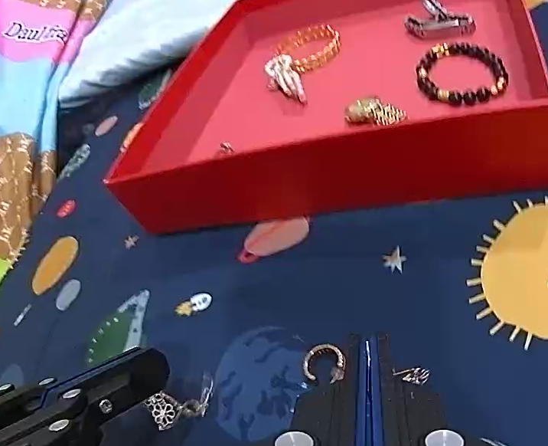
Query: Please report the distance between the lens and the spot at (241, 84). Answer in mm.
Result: Maybe 385 mm.
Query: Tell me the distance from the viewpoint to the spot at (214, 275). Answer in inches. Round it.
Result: 10 in, roughly.
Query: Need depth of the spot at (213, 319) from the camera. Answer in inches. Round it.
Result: Somewhere near 9 in.
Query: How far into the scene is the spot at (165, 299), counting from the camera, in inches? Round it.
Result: It's about 10 in away.
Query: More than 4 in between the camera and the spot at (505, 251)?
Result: yep
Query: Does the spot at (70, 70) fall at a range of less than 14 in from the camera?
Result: nope
